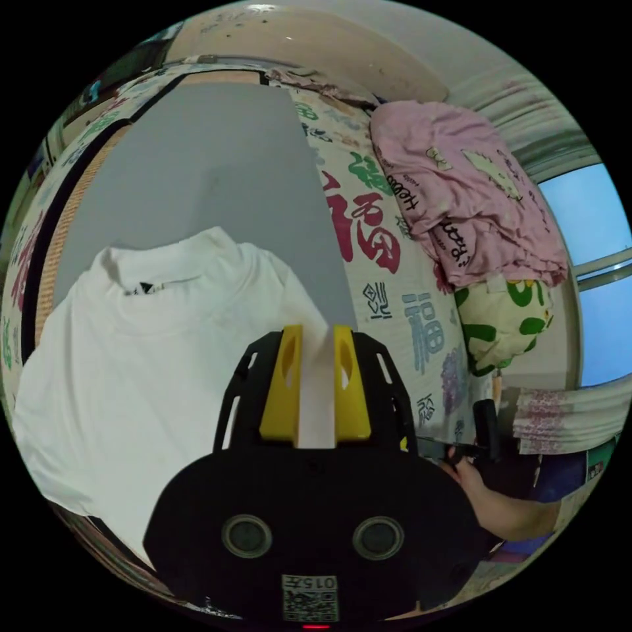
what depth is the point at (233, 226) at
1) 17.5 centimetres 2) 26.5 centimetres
2) 26.5 centimetres
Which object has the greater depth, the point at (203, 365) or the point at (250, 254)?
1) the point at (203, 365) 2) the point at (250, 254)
2) the point at (250, 254)
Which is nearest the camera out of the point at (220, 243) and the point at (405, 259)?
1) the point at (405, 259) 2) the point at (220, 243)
2) the point at (220, 243)
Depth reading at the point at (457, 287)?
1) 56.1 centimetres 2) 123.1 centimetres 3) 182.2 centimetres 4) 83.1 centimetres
1) 56.1 centimetres
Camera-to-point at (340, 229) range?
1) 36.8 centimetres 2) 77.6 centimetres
1) 36.8 centimetres
